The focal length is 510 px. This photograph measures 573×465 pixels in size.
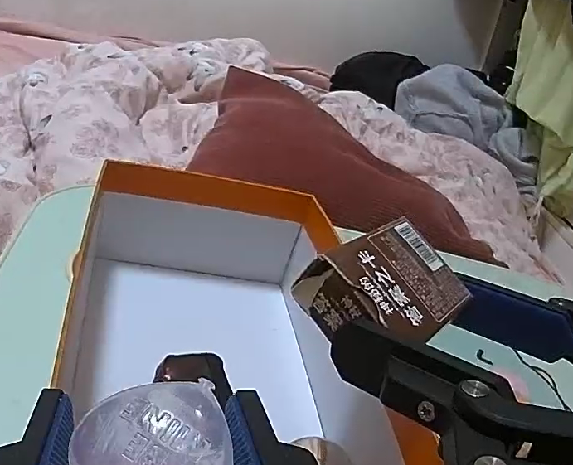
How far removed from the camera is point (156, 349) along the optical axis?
24.7 centimetres

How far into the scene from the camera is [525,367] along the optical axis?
0.356 meters

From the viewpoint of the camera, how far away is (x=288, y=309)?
0.317 meters

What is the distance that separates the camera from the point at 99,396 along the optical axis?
207mm

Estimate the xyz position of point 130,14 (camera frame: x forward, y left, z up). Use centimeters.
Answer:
(129.1, 39.8, 61.7)

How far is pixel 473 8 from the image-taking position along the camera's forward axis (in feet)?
4.618

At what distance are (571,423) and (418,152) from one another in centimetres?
96.0

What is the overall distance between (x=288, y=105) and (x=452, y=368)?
1.501ft

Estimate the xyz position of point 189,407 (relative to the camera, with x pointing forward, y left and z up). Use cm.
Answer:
(12.4, 2.4, -4.5)

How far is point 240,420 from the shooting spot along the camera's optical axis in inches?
4.02

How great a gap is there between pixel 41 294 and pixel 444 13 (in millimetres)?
1485

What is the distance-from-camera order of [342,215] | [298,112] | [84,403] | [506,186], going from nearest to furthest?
[84,403] → [342,215] → [298,112] → [506,186]

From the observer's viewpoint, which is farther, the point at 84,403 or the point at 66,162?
the point at 66,162

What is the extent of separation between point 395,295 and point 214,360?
8.2 centimetres

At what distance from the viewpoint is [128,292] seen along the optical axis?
0.277 meters

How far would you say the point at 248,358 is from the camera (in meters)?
0.265

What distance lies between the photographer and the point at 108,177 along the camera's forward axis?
274 millimetres

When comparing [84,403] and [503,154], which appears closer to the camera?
[84,403]

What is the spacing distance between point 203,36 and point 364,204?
3.526ft

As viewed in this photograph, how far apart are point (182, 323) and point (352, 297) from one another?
0.148 meters

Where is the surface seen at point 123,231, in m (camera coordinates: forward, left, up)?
(0.293, 0.097, 0.001)

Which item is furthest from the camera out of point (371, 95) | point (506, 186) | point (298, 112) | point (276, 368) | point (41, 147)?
point (371, 95)

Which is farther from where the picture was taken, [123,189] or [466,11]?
[466,11]
